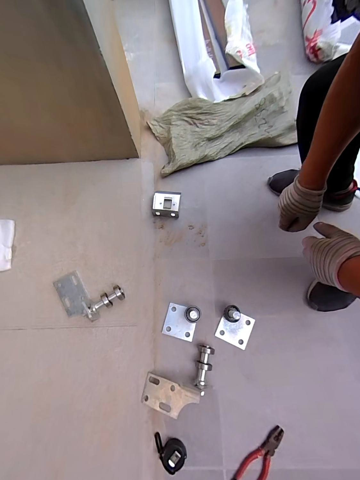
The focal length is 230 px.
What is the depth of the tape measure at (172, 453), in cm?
63.2
